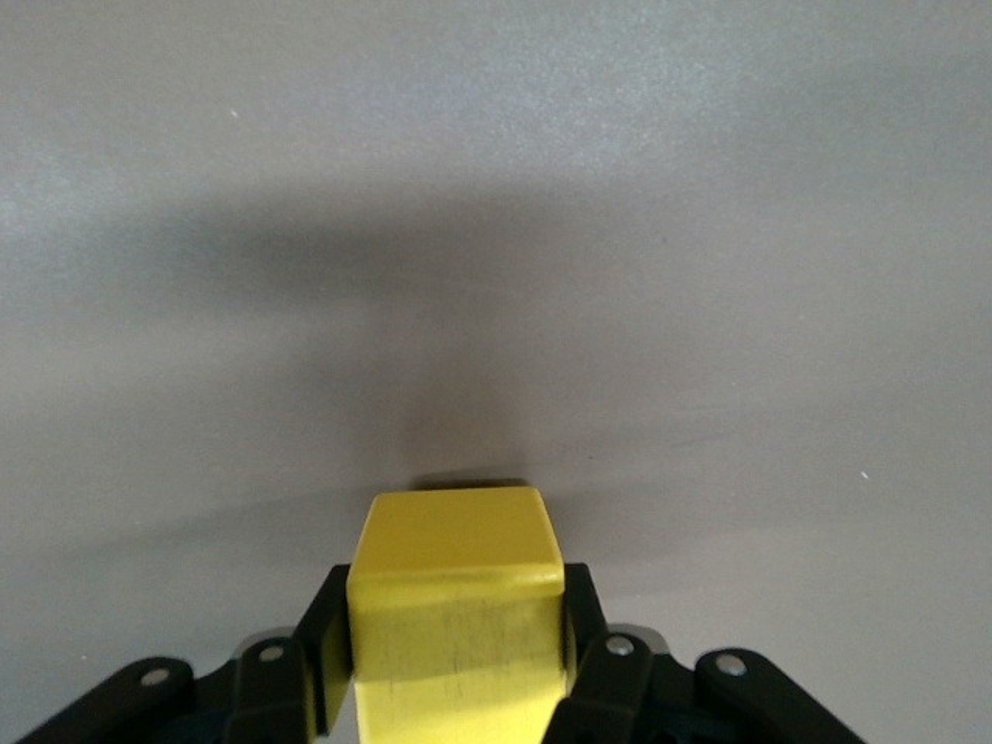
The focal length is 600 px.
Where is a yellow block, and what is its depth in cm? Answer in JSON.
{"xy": [456, 580], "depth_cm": 13.5}
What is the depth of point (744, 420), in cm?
18.1
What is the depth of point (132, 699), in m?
0.10
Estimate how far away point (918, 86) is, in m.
0.15
